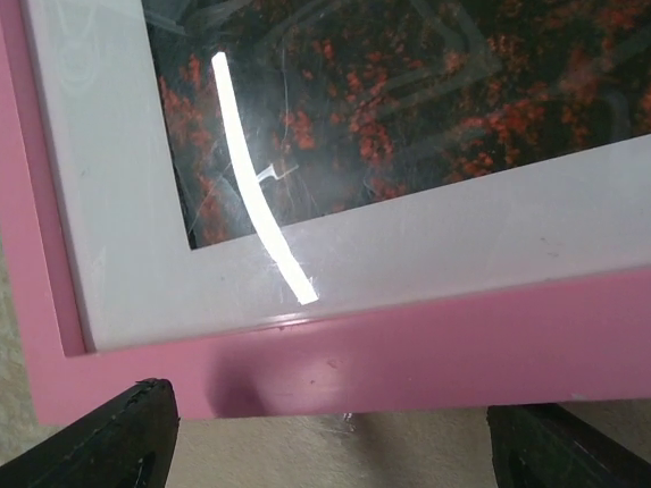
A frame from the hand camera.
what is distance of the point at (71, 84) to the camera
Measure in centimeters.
About 13.6cm from the camera.
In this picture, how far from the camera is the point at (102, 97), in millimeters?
Depth: 131mm.
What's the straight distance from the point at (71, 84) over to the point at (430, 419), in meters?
I get 0.140m.
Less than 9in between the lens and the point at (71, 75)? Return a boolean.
true
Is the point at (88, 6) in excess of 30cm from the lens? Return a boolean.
false
